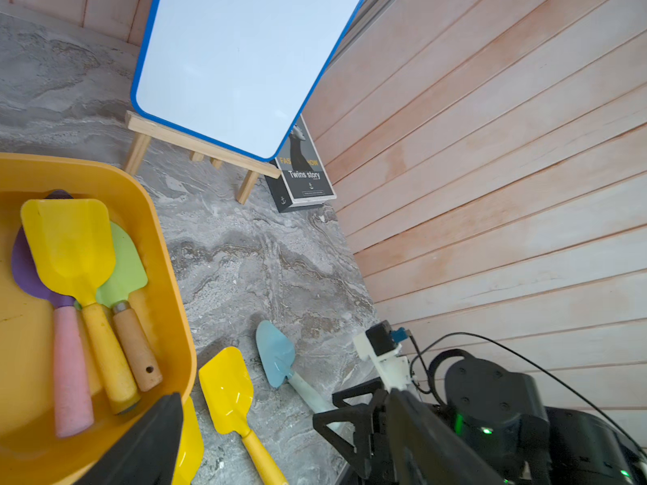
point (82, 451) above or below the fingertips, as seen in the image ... below
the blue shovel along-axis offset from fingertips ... 9.5 inches
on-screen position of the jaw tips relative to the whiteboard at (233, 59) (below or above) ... below
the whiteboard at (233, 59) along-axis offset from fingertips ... 11.9 inches
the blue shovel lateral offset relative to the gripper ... left by 0.6 inches
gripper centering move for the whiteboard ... left by 2.3 inches, up by 5.0 inches
